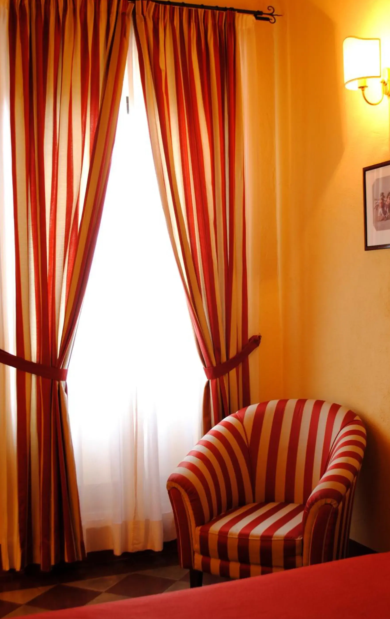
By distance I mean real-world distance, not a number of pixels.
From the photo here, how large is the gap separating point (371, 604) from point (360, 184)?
6.19 feet

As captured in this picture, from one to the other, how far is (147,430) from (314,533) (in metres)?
1.26

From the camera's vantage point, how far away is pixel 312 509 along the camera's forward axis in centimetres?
247

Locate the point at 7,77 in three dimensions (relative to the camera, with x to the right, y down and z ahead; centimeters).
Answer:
(-94, -116, 321)

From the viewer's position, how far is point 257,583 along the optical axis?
194cm

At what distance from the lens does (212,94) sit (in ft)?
11.5

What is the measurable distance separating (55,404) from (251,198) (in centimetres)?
155

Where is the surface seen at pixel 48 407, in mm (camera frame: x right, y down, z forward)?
(-739, 496, 3232)

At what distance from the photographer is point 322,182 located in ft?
11.0

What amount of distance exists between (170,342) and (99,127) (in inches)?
47.3

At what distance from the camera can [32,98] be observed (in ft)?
10.6

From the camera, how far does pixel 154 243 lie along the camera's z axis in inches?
138

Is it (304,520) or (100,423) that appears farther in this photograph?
(100,423)

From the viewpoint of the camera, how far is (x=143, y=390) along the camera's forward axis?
346 cm

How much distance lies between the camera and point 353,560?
2.08 m

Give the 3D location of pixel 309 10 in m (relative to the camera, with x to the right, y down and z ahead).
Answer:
(0.61, -1.59, 3.42)

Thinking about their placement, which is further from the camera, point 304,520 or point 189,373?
point 189,373

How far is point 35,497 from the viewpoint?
128 inches

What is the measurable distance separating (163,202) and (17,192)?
751 mm

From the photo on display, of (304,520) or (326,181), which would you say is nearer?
(304,520)

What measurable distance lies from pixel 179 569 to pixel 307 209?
2.03 m
